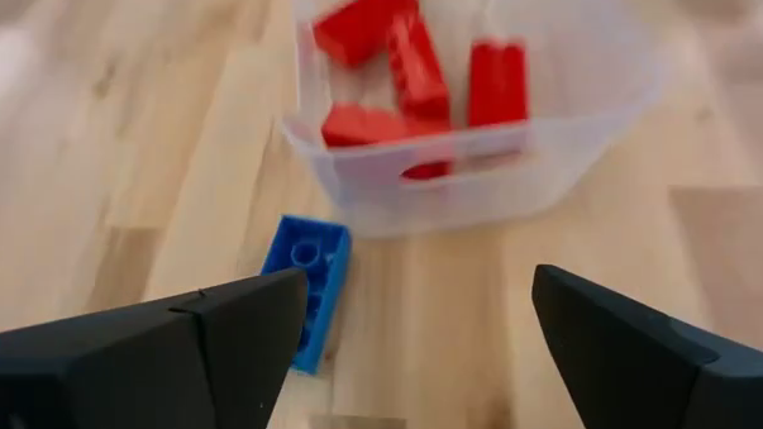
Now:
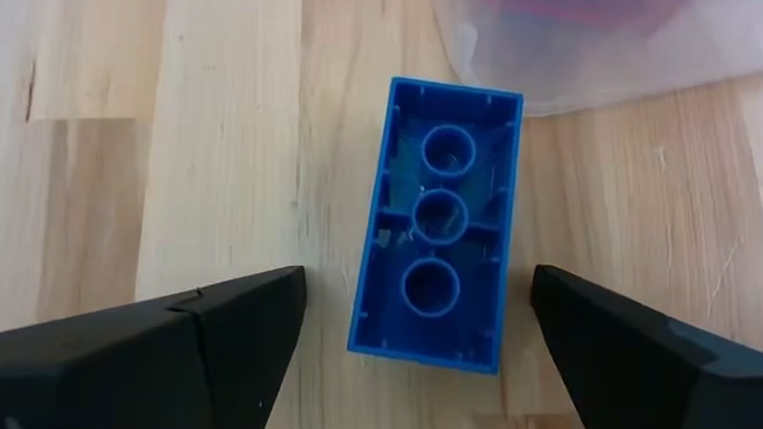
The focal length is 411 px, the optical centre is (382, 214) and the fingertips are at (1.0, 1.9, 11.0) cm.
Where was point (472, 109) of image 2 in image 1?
[320, 236]
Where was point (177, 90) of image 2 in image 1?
[183, 215]
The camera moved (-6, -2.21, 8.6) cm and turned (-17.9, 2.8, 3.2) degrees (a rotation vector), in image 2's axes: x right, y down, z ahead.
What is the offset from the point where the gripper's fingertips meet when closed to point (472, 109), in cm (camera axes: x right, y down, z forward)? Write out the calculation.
Same point in image 1: (320, 236)
Lens distortion: small
Corrected for the turn = (320, 236) rotated by (17.9, -2.8, -3.2) degrees = (295, 109)
Disparity in x = 295 - 472 = -177 px
Pixels from centre = 295 - 382 = -87 px
Depth = (focal length * move right - pixels from centre * move ahead) / disparity = (411 * (-6) - (-87) * 8.6) / (-177) = (-2466 - (-748.2)) / (-177) = -1717.8 / (-177) = 9.7 cm
Right of the camera = (x - centre x) * depth / focal length = (472 - 382) * 9.7 / 411 = 2.1 cm
Down from the camera = (y - centre y) * depth / focal length = (109 - 214) * 9.7 / 411 = -2.5 cm
From the fingertips = (right, down, depth) - fingertips = (2.1, -2.5, 9.7) - (1.0, 1.9, 11.0) = (1.1, -4.4, -1.3) cm
Between the fingers? no
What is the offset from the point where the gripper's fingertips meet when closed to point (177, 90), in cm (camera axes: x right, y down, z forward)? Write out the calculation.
Same point in image 1: (183, 215)
Lens distortion: small
Corrected for the turn = (183, 215) rotated by (17.9, -2.8, -3.2) degrees = (144, 94)
Disparity in x = 144 - 177 = -33 px
Pixels from centre = 144 - 382 = -238 px
Depth = (focal length * move right - pixels from centre * move ahead) / disparity = (411 * (-6) - (-238) * 8.6) / (-33) = (-2466 - (-2046.8)) / (-33) = -419.2 / (-33) = 12.7 cm
Right of the camera = (x - centre x) * depth / focal length = (177 - 382) * 12.7 / 411 = -6.3 cm
Down from the camera = (y - centre y) * depth / focal length = (90 - 214) * 12.7 / 411 = -3.8 cm
From the fingertips = (right, down, depth) - fingertips = (-6.3, -3.8, 12.7) - (1.0, 1.9, 11.0) = (-7.3, -5.7, 1.7) cm
Between the fingers? no
